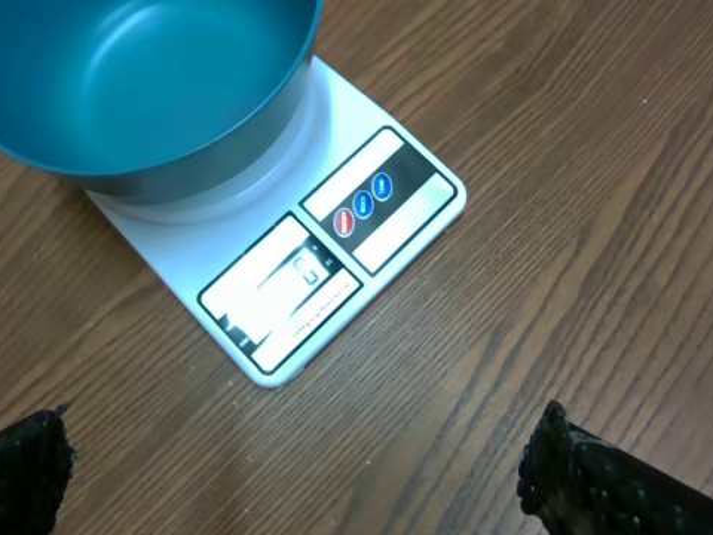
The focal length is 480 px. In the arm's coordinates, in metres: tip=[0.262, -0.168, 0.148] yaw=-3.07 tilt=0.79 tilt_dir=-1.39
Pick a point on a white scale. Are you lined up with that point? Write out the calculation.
White scale: pixel (277, 251)
Going straight down, the gripper lands at: (335, 434)
Gap right in the image ≈ -0.030 m
Gap up in the image ≈ 0.090 m
Image right, in the arm's axes = (cos(yaw), sin(yaw)) = (cos(-3.07), sin(-3.07)) = (-0.997, -0.072)
Image up, in the arm's axes = (-sin(yaw), cos(yaw)) = (0.072, -0.997)
Move = gap right × image right + gap up × image up = -0.030 × (-0.997, -0.072) + 0.090 × (0.072, -0.997) = (0.036, -0.088) m
Target = tip + move = (0.262, -0.168) + (0.036, -0.088) = (0.298, -0.256) m
Length of the move = √(0.036² + (-0.088)²) = 0.095 m
Lined up (within 0.02 m)? 0.095 ≥ 0.02, so no
